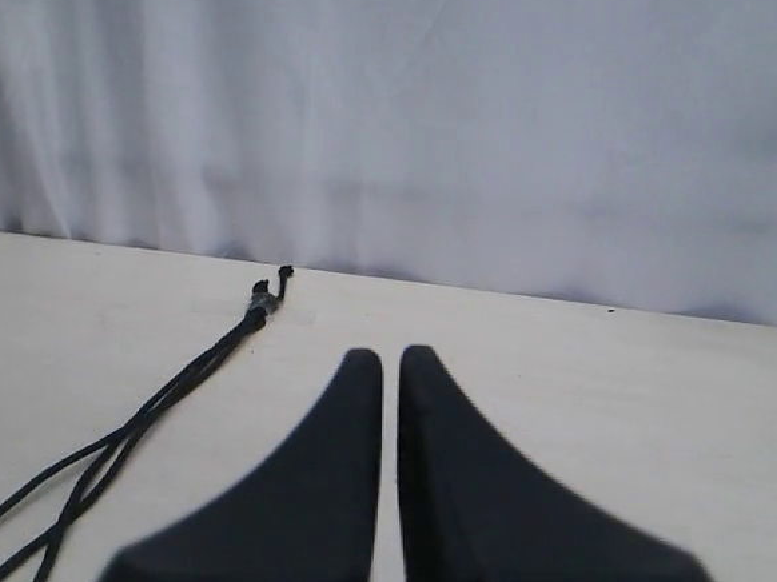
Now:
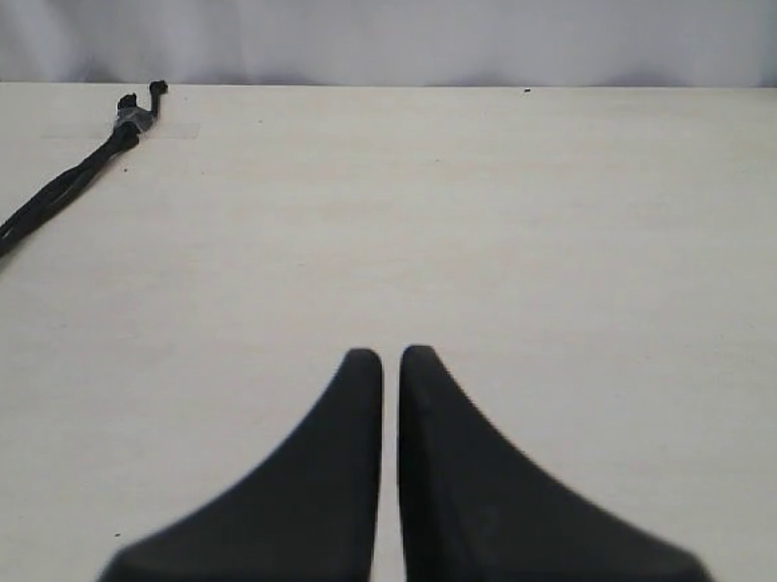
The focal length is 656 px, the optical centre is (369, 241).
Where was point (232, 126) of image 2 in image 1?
[343, 316]
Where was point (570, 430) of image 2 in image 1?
out of view
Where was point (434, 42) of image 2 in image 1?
[527, 258]
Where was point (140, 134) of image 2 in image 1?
[267, 316]
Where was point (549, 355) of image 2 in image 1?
out of view
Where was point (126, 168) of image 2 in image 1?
[252, 350]
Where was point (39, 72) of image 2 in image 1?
[190, 245]
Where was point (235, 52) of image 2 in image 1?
[353, 247]
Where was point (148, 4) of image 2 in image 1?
[288, 204]
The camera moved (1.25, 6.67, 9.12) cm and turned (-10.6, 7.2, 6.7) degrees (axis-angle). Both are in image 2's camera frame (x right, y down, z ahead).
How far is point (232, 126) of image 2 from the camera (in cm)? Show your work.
Same point in image 1: (343, 316)
Lens distortion: small
Corrected for the turn = (343, 316) rotated by (10.6, -7.2, -6.7) degrees = (262, 202)
Shift in y = 202 − 126 = 76 px
Pixels from centre = 202 − 241 = -39 px
Depth = (focal length × move down − pixels from centre × move ahead) / shift = (656 × 6.67 − (-39) × 9.12) / 76 = (4375.52 − (-355.68)) / 76 = 4731.2 / 76 = 62.3 cm
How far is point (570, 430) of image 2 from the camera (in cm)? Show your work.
Same point in image 1: out of view, so can't triangulate
Depth by eye ≈ 33.6 cm
